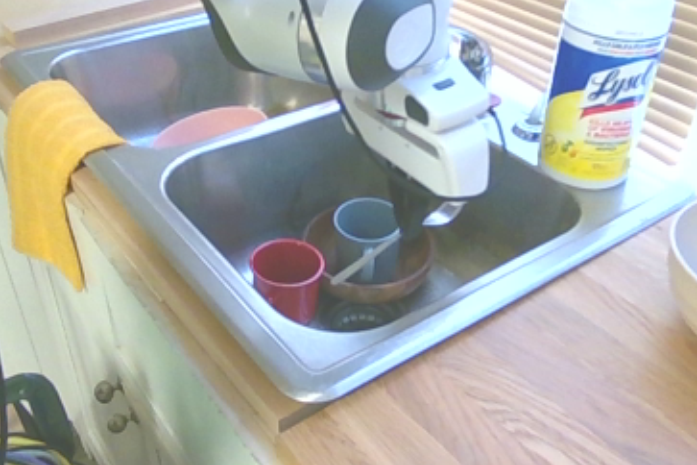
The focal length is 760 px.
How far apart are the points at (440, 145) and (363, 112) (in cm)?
14.1
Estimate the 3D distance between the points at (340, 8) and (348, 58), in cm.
3.8
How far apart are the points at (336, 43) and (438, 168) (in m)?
0.183
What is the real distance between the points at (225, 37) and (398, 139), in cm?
20.6
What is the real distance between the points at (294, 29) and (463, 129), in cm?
18.2
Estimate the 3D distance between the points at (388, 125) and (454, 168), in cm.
10.8
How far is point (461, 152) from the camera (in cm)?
67.4
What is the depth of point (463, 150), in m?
0.675
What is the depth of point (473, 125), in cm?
68.1
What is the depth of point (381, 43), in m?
0.573
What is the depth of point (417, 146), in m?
0.724
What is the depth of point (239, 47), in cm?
64.0
